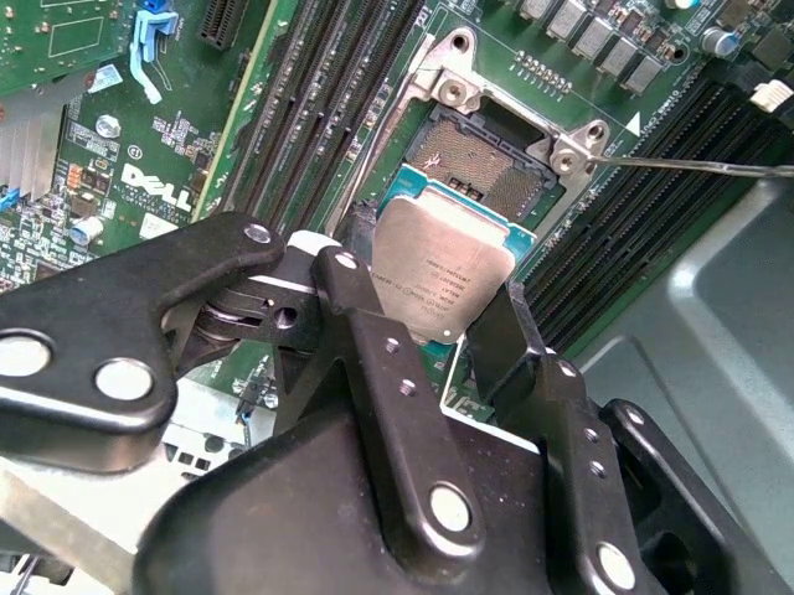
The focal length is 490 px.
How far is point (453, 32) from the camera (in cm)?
15.1
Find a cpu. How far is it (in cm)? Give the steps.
Pixel: (437, 265)
Opposite edges: (375, 230), (494, 295)
Apparent span = sqrt((494 - 375)^2 + (295 - 230)^2) = 136 px
True span: about 4.2 cm
Distance from the camera = focal length * true span / apparent span = 490 * 4.2 / 136 = 15.1 cm
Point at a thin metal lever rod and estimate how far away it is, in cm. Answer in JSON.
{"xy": [695, 165], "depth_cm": 12.9}
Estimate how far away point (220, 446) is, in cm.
29.1
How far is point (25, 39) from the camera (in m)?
0.100
